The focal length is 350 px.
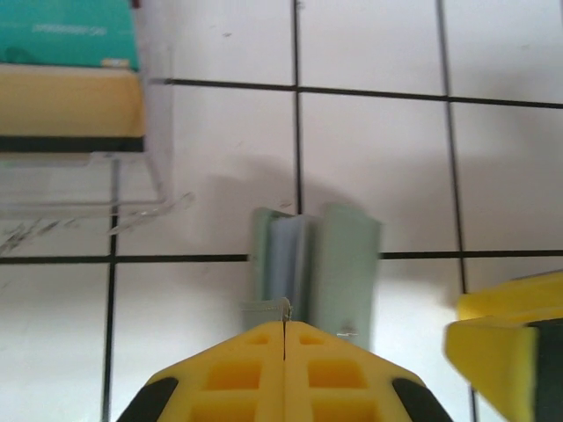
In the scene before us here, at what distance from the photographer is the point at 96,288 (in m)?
0.176

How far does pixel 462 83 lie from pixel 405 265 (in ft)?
0.415

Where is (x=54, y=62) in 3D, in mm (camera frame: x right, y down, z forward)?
(-96, -64, 146)

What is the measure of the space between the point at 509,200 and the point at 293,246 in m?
0.145

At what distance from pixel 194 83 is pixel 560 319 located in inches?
7.76

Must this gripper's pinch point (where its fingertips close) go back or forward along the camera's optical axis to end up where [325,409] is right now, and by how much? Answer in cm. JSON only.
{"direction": "back", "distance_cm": 3.6}

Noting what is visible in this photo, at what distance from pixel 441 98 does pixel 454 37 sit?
0.045 metres

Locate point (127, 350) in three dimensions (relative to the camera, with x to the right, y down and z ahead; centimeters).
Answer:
(-7.7, 7.0, 17.5)

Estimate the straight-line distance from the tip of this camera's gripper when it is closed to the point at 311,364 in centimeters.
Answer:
2.4

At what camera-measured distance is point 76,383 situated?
0.169m

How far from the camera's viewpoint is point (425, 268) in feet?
0.671

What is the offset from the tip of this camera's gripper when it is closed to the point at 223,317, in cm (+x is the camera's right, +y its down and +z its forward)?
(-3.1, 2.1, 9.0)

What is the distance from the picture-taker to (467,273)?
208 mm

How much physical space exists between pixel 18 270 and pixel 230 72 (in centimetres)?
15.4

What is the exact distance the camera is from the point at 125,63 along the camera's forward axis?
151mm

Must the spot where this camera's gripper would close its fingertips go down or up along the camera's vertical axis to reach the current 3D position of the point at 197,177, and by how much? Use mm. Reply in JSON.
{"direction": "up", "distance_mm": 54}

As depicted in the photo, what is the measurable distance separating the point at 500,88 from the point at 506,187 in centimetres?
6.8

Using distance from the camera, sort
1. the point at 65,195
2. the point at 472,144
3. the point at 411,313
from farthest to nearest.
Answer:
1. the point at 472,144
2. the point at 411,313
3. the point at 65,195

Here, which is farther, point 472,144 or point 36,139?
point 472,144

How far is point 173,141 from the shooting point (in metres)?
0.192

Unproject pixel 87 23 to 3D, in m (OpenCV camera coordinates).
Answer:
(-0.078, -0.077, 0.140)

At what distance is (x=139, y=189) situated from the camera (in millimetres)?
185

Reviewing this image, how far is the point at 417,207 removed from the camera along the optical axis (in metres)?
0.209

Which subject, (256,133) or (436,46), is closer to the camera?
(256,133)

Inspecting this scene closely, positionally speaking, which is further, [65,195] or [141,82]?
[65,195]

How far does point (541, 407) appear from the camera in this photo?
0.345 ft

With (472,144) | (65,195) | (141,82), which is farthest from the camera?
(472,144)
